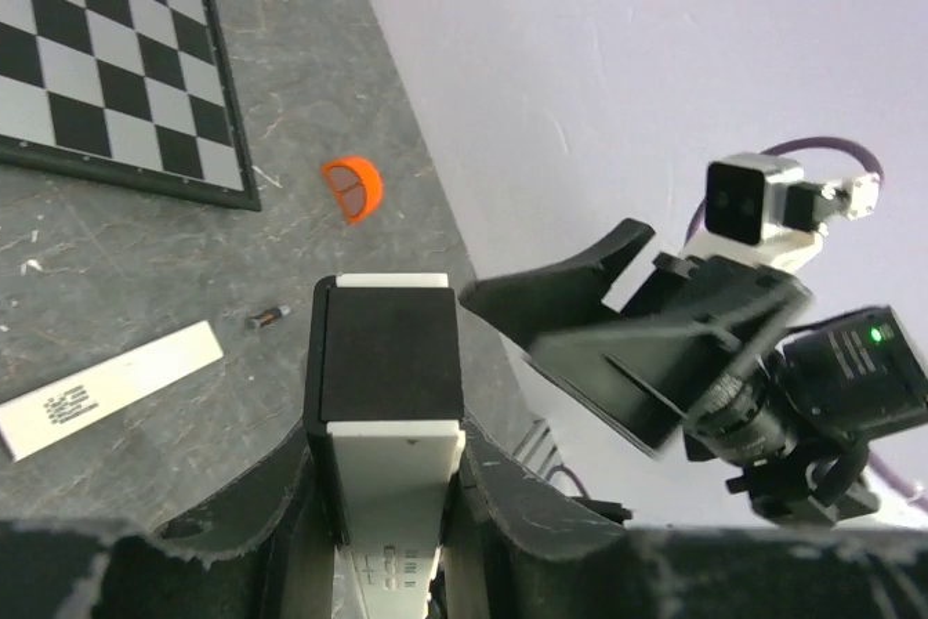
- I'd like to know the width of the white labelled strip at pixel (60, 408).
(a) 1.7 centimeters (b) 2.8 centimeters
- (b)
